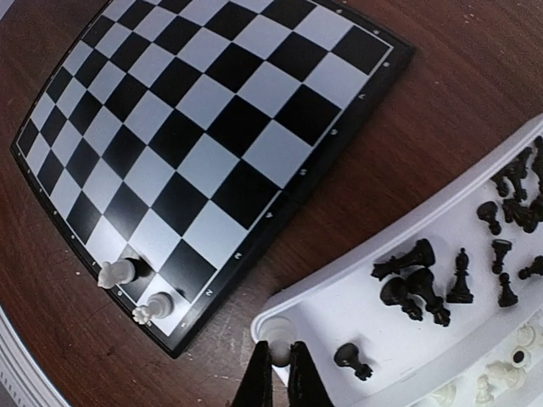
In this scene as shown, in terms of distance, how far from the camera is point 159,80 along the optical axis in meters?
0.191

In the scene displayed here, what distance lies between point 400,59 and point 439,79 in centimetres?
4.0

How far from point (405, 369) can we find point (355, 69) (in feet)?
0.689

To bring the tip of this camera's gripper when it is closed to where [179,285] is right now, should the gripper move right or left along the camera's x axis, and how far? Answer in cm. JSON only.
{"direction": "left", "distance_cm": 6.5}

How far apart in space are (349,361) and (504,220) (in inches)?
5.82

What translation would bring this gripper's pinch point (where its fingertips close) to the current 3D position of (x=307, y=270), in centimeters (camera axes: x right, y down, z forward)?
(1.9, -0.9, 9.2)

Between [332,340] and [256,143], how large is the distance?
13.8 cm

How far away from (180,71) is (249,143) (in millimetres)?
80

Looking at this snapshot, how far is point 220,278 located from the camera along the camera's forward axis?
6.88 inches

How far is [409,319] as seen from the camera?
0.169 meters

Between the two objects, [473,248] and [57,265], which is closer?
[473,248]

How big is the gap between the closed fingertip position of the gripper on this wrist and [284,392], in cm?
12.2

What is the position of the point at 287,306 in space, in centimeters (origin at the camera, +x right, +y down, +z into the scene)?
(0.6, 5.5, 14.4)

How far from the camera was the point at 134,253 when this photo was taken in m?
0.183

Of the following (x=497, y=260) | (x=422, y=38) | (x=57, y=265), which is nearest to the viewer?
(x=497, y=260)

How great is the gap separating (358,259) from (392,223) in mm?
50

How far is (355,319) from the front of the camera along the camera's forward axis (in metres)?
0.174

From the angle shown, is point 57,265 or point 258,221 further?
point 57,265

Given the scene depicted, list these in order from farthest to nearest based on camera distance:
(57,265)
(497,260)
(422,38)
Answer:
(57,265) → (422,38) → (497,260)

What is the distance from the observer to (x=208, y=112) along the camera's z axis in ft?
0.601

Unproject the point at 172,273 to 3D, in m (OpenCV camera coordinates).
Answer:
(-0.068, 0.048, 0.179)

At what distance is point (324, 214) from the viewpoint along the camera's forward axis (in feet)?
0.607

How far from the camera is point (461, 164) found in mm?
175

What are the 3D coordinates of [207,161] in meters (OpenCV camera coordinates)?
(-0.044, -0.026, 0.181)

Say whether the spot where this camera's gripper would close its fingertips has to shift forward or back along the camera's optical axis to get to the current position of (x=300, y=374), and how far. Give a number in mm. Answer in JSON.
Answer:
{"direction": "back", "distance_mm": 22}

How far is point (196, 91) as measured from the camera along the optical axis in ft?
0.609

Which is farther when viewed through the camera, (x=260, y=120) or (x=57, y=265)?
(x=57, y=265)
